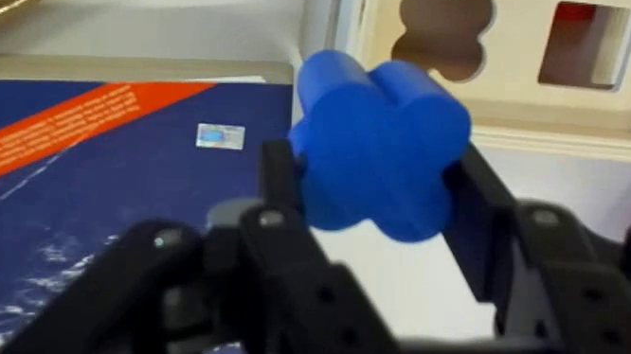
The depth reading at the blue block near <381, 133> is 15.1 centimetres.
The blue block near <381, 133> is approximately 3.7 centimetres in width.
